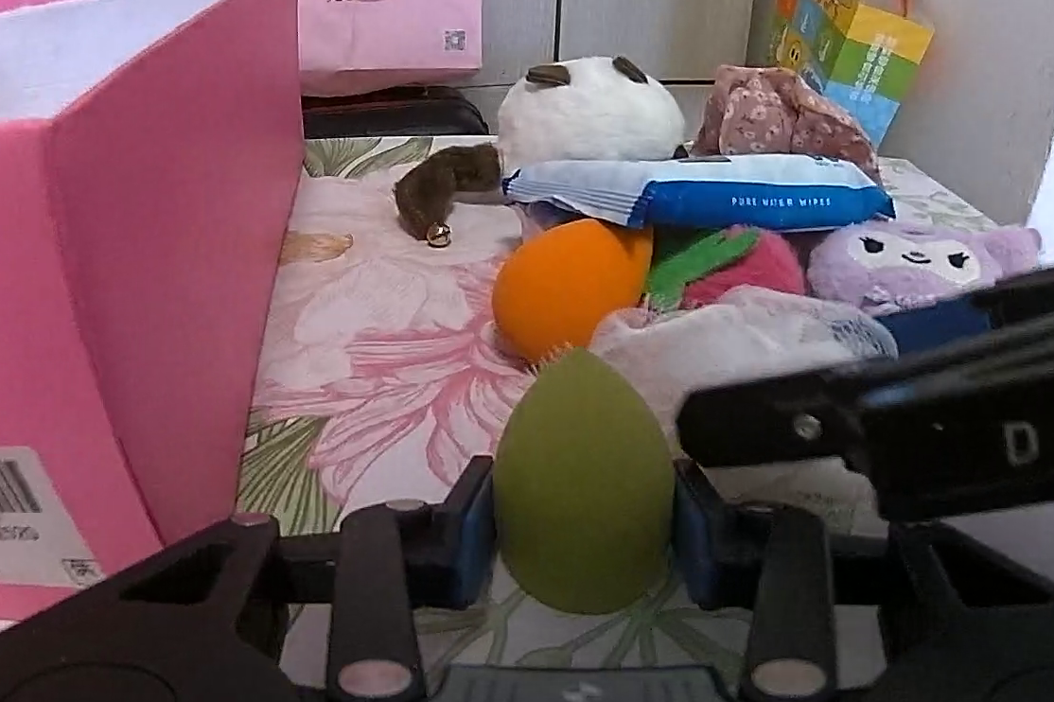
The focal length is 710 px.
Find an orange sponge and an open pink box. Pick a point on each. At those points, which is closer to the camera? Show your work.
Orange sponge: pixel (563, 287), depth ~ 19.4 cm
Open pink box: pixel (39, 256), depth ~ 7.3 cm
Comparison: 7.3 < 19.4
Closer: open pink box
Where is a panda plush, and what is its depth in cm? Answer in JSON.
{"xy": [593, 110], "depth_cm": 27.8}
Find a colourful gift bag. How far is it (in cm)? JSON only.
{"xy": [851, 49], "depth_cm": 70.9}
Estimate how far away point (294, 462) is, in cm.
16.9
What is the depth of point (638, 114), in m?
0.282
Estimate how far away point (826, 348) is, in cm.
16.1
